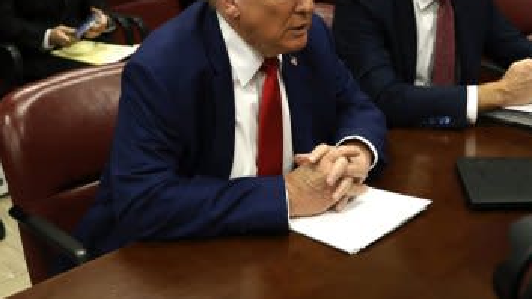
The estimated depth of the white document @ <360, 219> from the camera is 190 centimetres.
